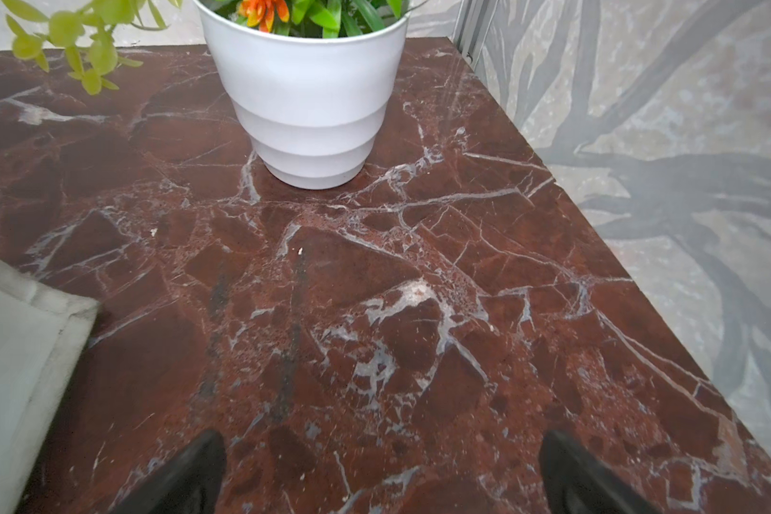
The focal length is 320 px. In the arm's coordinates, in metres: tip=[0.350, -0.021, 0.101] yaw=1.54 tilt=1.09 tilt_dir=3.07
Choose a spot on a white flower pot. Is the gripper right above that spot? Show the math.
White flower pot: at (306, 88)
Where the gripper would land: (366, 471)
Offset right in the picture ≈ -0.044 m
Offset up in the picture ≈ 0.161 m
Picture right, in the arm's axes = (cos(yaw), sin(yaw)) = (cos(1.54), sin(1.54)) = (0.031, 1.000)
Picture up, in the arm's axes = (-sin(yaw), cos(yaw)) = (-1.000, 0.031)
Move = offset right × picture right + offset up × picture up = -0.044 × (0.031, 1.000) + 0.161 × (-1.000, 0.031) = (-0.162, -0.039) m
Target = tip + move = (0.350, -0.021) + (-0.162, -0.039) = (0.188, -0.060) m
Length of the move = √((-0.162)² + (-0.039)²) = 0.167 m
Lined up (within 0.02 m)? 0.167 ≥ 0.02, so no
